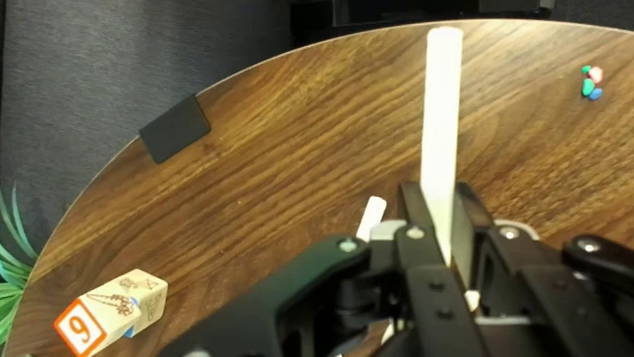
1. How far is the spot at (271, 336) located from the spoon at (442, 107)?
3.9 in
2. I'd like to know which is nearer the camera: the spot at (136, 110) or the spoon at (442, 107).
the spoon at (442, 107)
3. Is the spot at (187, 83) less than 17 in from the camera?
nope
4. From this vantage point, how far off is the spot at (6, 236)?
43.4 in
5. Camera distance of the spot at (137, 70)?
41.5 in
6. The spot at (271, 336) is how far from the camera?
3.6 in
